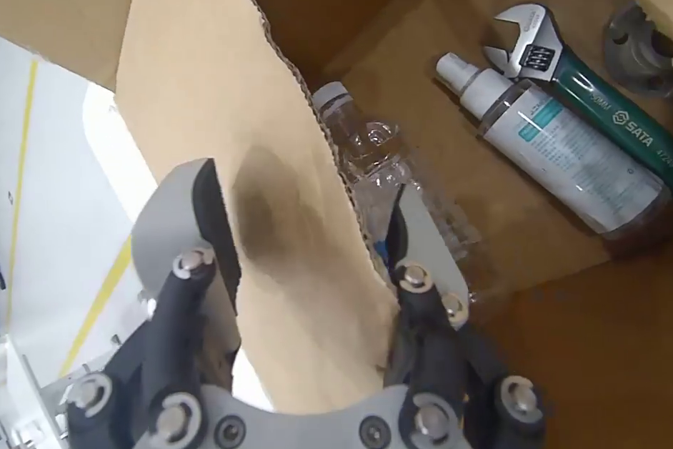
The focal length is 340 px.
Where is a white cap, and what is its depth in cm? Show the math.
Pixel: (479, 87)
Opposite edges: (444, 55), (496, 101)
Apparent span = √((496 - 444)² + (101 - 55)²) = 69 px
True span ≈ 4.6 cm
Depth = focal length · true span / apparent span = 340 · 4.6 / 69 = 22.7 cm
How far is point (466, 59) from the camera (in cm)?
22.2
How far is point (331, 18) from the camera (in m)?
0.226
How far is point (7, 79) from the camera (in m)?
2.476
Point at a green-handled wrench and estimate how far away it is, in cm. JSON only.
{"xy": [539, 56], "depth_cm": 19.1}
